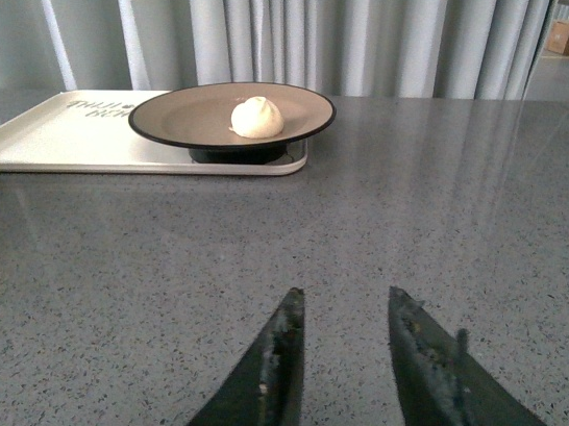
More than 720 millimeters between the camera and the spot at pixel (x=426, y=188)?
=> nope
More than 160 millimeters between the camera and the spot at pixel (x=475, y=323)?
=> yep
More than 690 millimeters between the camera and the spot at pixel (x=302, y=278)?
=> nope
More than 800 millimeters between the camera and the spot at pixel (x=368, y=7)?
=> nope
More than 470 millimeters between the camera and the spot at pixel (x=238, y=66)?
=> yep
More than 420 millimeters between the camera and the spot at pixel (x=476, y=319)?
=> nope
